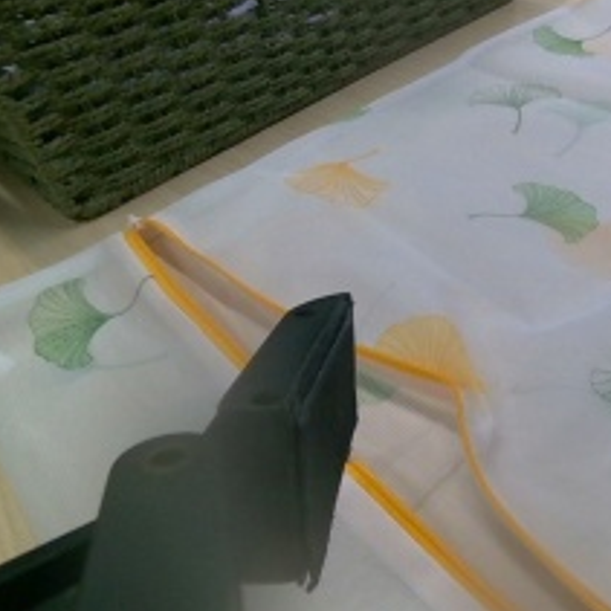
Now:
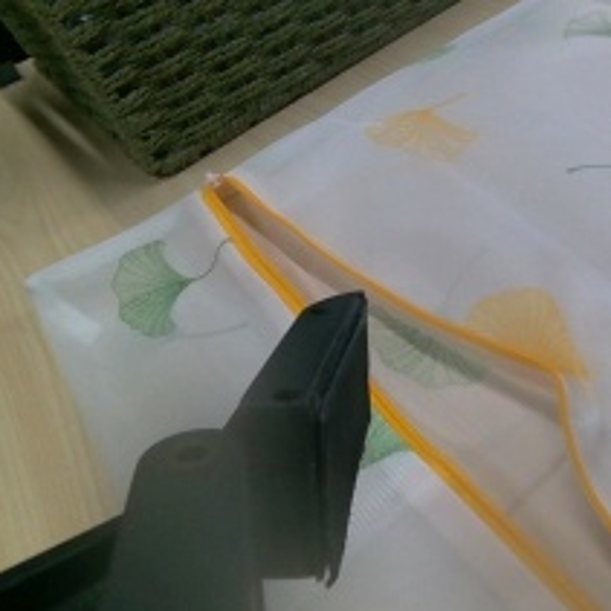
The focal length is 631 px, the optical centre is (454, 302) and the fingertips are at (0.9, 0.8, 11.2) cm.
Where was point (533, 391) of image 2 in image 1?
[435, 405]
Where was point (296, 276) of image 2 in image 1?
[217, 310]
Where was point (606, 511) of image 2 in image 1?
[502, 505]
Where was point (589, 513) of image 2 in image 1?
[485, 508]
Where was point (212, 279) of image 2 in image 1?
[133, 314]
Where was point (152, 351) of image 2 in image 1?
[68, 382]
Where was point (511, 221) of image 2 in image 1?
[418, 260]
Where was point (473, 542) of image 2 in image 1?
[381, 535]
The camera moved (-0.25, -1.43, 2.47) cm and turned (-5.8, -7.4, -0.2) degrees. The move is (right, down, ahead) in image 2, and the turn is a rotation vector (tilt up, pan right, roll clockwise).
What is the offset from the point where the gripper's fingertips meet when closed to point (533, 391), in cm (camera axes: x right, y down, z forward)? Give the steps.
Match in image 1: (435, 405)
Lens distortion: small
Without the rotation = (435, 405) rotated by (5.8, 7.4, 0.2) degrees = (516, 341)
Parallax in y = 341 − 391 = -50 px
Pixels from centre = 341 − 302 = 39 px
Depth = (focal length × move down − pixels from centre × move ahead) ÷ parallax = (631 × (-1.43) − 39 × 2.47) ÷ (-50) = (-902.33 − 96.33) ÷ (-50) = -998.66 ÷ (-50) = 20.0 cm
Right of the camera = (x − centre x) × depth ÷ focal length = (533 − 454) × 20.0 ÷ 631 = 2.5 cm
Down from the camera = (y − centre y) × depth ÷ focal length = (391 − 302) × 20.0 ÷ 631 = 2.8 cm
From the fingertips = (right, down, depth) − fingertips = (2.5, 2.8, 20.0) − (0.9, 0.8, 11.2) = (1.6, 2.0, 8.8) cm
Is that point where the fingertips would close? no
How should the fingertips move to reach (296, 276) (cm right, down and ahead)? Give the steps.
Match in image 1: (217, 310)
Lens distortion: small
Without the rotation = (217, 310) rotated by (5.8, 7.4, 0.2) degrees = (306, 246)
Parallax in y = 246 − 276 = -30 px
Pixels from centre = 246 − 302 = -56 px
Depth = (focal length × move down − pixels from centre × move ahead) ÷ parallax = (631 × (-1.43) − (-56) × 2.47) ÷ (-30) = (-902.33 − (-138.32)) ÷ (-30) = -764.01 ÷ (-30) = 25.5 cm
Right of the camera = (x − centre x) × depth ÷ focal length = (296 − 454) × 25.5 ÷ 631 = -6.4 cm
Down from the camera = (y − centre y) × depth ÷ focal length = (276 − 302) × 25.5 ÷ 631 = -1.1 cm
From the fingertips = (right, down, depth) − fingertips = (-6.4, -1.1, 25.5) − (0.9, 0.8, 11.2) = (-7.3, -1.9, 14.3) cm
Is that point where the fingertips would close? no
